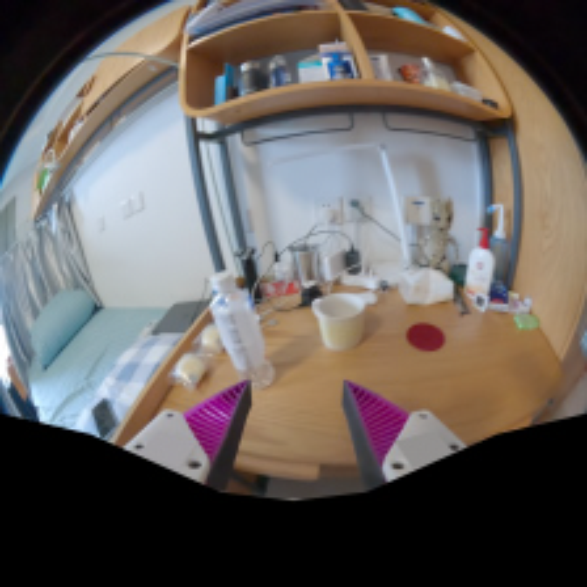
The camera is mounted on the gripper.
Question: If a wiper moved rightward across the whole photo, which would it pass later, the red cap at (483, 242) or the cream cup?
Answer: The red cap

Question: Shifting my gaze from the red cap at (483, 242) to the cream cup in this shot, do my eyes move right or left?
Answer: Left

